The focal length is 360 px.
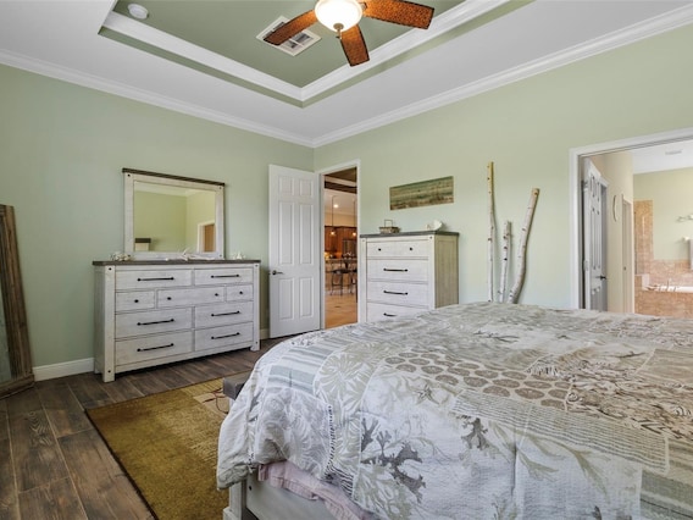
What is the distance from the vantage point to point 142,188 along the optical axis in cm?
371

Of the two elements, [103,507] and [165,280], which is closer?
[103,507]

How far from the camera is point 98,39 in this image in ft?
9.26

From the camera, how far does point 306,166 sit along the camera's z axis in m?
5.17

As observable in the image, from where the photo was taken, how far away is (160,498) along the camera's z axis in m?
1.62

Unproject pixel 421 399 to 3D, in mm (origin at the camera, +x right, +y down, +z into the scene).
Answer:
(165, 305, 770)

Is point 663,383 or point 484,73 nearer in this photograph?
point 663,383

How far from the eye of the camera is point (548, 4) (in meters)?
2.30

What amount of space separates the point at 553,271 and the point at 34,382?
4451 millimetres

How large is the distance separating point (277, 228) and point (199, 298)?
4.62 ft

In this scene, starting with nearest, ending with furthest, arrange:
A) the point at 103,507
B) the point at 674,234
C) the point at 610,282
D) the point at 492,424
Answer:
the point at 492,424, the point at 103,507, the point at 610,282, the point at 674,234

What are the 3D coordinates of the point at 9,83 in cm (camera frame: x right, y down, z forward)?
(-277, -145, 306)

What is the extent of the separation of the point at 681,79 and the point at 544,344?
2.59m

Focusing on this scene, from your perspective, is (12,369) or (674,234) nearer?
(12,369)

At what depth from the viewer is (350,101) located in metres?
3.87

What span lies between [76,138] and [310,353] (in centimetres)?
355

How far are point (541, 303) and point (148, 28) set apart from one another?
12.9 ft

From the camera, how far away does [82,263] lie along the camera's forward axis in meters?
3.38

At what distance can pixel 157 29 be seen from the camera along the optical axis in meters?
2.92

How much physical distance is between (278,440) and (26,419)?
7.84ft

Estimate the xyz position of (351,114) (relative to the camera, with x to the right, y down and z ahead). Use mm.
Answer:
(72, -1718, 4200)

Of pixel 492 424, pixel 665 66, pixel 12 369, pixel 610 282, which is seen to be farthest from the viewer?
pixel 610 282

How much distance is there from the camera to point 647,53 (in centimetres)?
250
